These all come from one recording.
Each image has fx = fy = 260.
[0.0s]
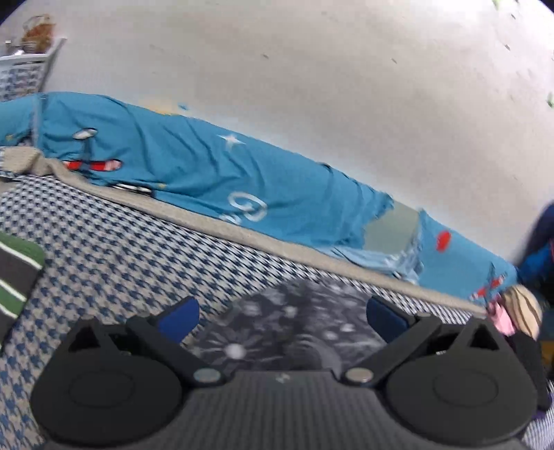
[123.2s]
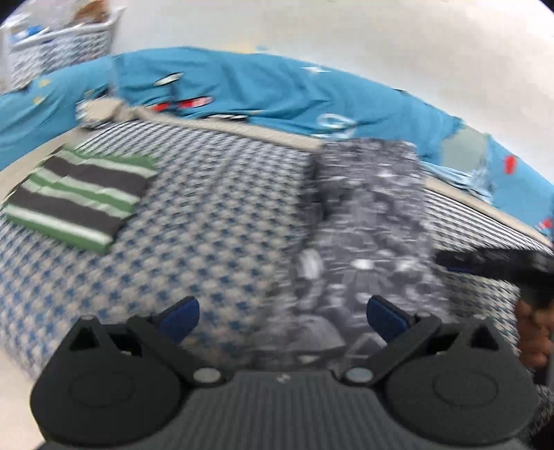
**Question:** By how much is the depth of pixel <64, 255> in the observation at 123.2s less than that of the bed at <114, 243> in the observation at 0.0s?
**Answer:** 12.0 cm

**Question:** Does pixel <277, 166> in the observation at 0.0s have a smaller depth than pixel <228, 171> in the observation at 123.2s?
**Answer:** No

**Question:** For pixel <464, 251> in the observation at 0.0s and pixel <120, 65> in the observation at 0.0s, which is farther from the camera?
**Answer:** Pixel <464, 251> in the observation at 0.0s

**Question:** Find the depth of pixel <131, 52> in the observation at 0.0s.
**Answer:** 39.7 cm

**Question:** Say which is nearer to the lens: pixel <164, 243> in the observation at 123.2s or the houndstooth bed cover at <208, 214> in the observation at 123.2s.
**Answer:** Pixel <164, 243> in the observation at 123.2s

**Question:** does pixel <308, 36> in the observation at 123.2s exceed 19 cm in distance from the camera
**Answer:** Yes

